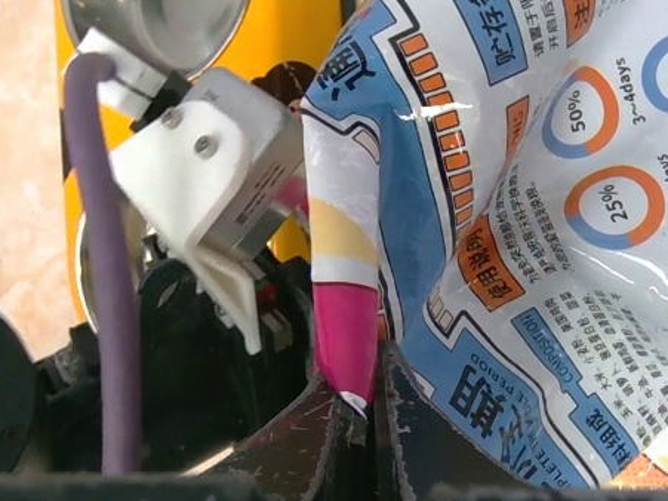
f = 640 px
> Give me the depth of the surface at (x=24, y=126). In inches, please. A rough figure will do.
19 inches
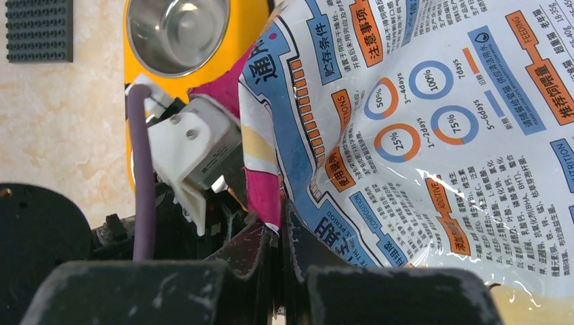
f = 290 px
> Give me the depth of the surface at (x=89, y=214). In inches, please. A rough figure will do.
18 inches
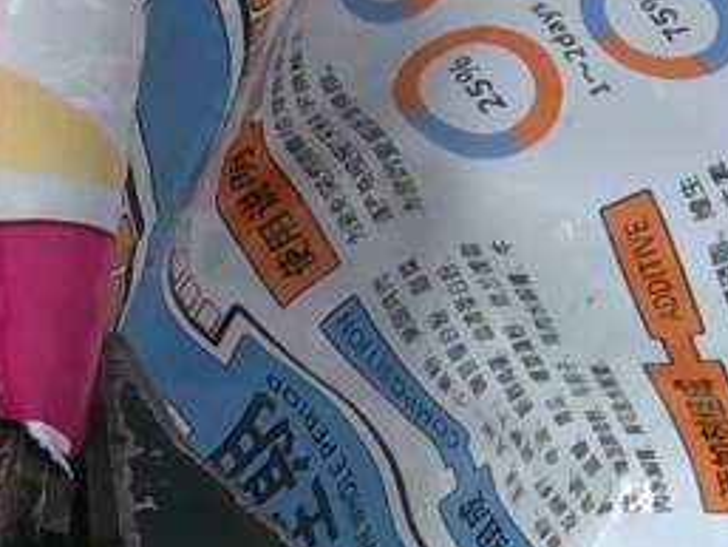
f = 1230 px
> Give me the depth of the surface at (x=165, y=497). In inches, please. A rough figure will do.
4 inches
